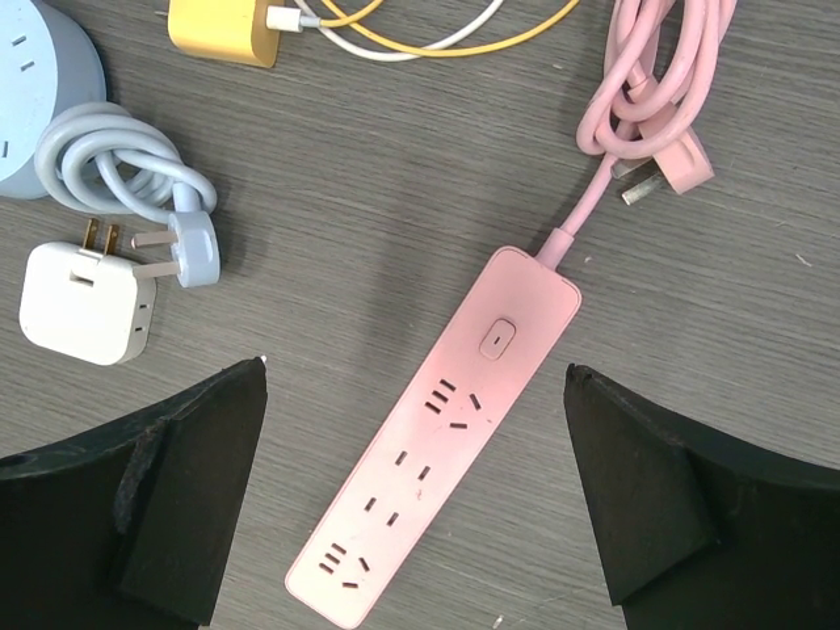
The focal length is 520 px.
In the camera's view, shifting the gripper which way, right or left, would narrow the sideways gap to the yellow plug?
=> left
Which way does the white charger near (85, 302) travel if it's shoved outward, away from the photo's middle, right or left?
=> left
